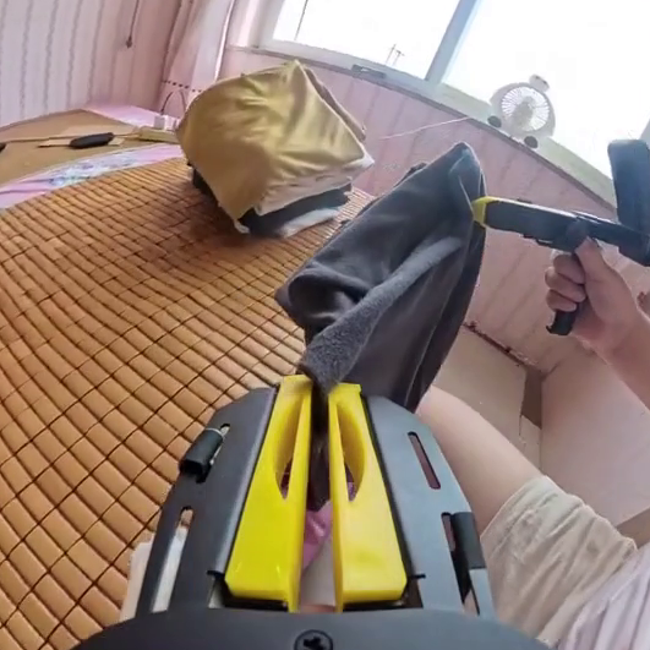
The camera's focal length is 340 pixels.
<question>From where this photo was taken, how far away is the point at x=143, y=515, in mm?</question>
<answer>351 mm or so.</answer>
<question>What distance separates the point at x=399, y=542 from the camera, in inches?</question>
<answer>2.5 in or so.</answer>
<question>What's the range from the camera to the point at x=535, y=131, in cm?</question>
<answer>About 163.8 cm from the camera.</answer>
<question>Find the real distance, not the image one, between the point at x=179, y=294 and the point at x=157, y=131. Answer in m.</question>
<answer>1.263 m</answer>
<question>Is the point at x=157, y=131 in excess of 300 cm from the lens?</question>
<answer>no</answer>
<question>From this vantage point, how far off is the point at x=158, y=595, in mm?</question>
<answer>About 49 mm.</answer>
